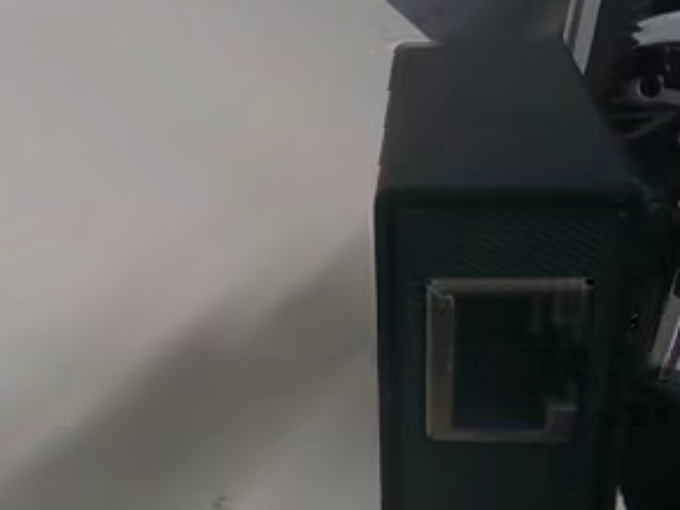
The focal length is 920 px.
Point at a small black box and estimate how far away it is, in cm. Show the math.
Location: (508, 196)
Endpoints: (380, 374), (613, 390)
Size in pixels = √((613 − 380)² + (390 − 374)²) = 234 px
Real size ≈ 2.1 cm
Depth = focal length × real size / size in pixels = 920 × 2.1 / 234 = 8.3 cm
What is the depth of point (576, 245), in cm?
8.0
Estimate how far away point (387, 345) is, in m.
0.088
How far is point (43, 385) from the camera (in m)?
0.232
